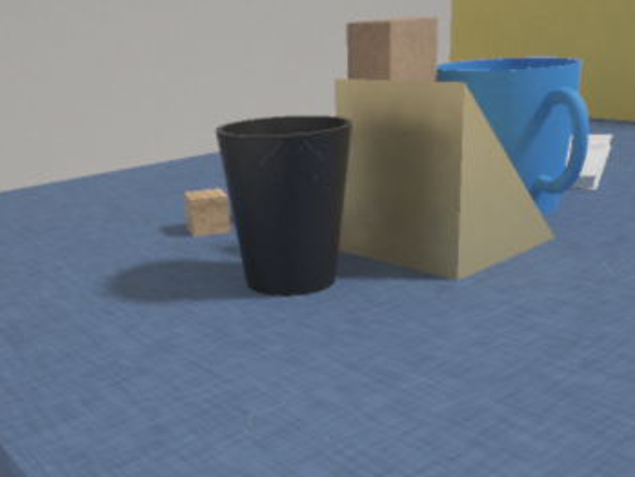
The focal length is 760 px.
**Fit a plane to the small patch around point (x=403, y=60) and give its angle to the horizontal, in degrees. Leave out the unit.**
90

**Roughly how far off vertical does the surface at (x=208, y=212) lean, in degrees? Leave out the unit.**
0

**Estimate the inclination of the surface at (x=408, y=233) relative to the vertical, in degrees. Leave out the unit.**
0

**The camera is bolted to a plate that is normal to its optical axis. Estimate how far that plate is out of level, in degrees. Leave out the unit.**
74

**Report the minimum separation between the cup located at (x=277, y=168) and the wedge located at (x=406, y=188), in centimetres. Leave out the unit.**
2.2

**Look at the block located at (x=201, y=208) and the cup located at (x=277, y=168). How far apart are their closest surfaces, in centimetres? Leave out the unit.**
8.8

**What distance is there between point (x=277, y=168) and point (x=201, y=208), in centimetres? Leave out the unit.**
15.8

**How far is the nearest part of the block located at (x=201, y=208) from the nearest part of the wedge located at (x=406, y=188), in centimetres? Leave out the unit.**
9.3

